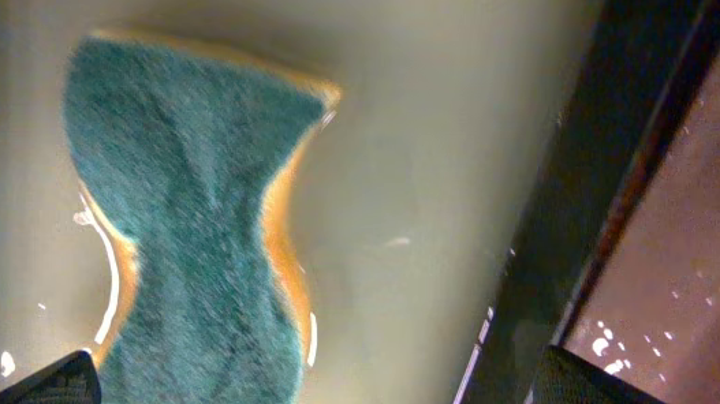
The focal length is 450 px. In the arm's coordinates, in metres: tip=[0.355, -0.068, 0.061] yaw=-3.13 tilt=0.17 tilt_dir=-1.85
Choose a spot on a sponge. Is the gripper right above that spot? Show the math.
Sponge: at (194, 229)
Going straight down, the gripper lands at: (311, 256)
Gap right in the picture ≈ -0.034 m
Gap up in the picture ≈ 0.019 m
Picture right, in the arm's axes = (cos(yaw), sin(yaw)) = (cos(-3.13), sin(-3.13)) = (-1.000, -0.012)
Picture up, in the arm's axes = (-sin(yaw), cos(yaw)) = (0.012, -1.000)
Move = gap right · picture right + gap up · picture up = -0.034 · (-1.000, -0.012) + 0.019 · (0.012, -1.000) = (0.034, -0.019) m
New position = tip + move = (0.355, -0.068) + (0.034, -0.019) = (0.389, -0.087) m
Length of the move = √(0.034² + (-0.019)²) = 0.039 m
Lined up (within 0.02 m)? 0.039 ≥ 0.02, so no
